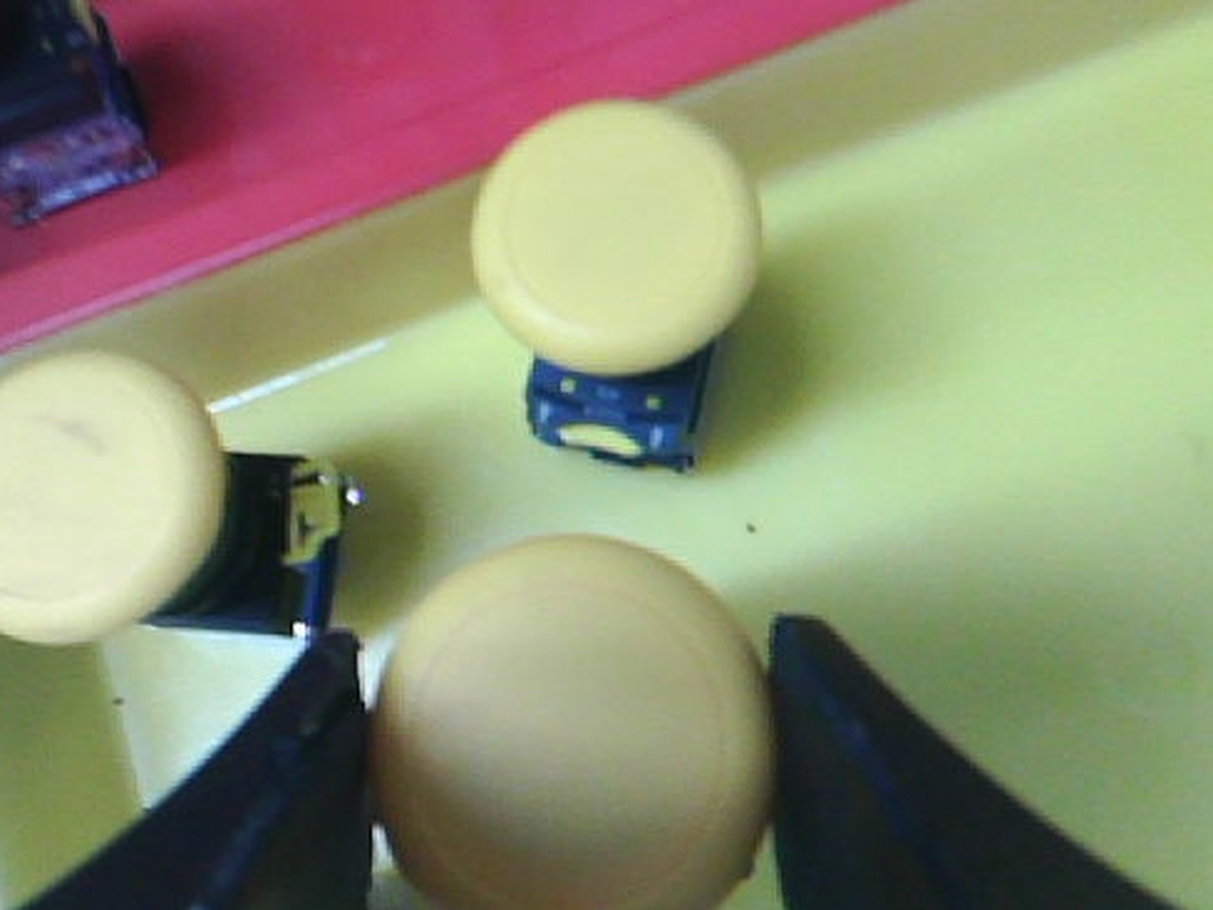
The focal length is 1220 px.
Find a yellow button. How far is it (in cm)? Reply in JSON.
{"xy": [613, 216], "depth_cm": 16.0}
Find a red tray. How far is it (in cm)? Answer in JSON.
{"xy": [338, 55], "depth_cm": 25.6}
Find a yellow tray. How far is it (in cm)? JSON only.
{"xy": [1040, 393], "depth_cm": 22.4}
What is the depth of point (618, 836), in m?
0.11
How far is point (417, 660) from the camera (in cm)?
11.2
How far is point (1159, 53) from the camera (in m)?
0.24
